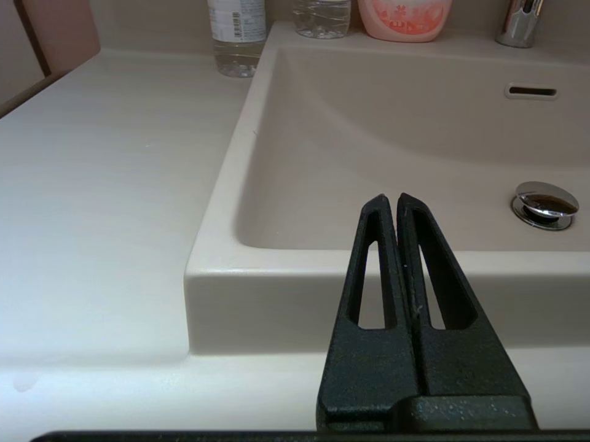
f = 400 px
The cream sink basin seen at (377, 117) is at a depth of 17.8 in.
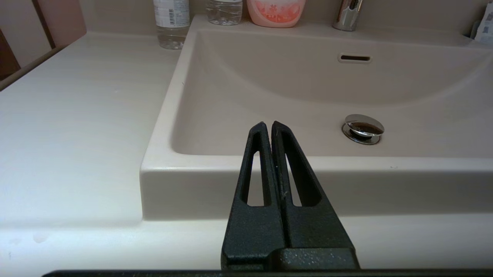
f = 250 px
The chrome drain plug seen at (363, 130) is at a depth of 16.1 in.
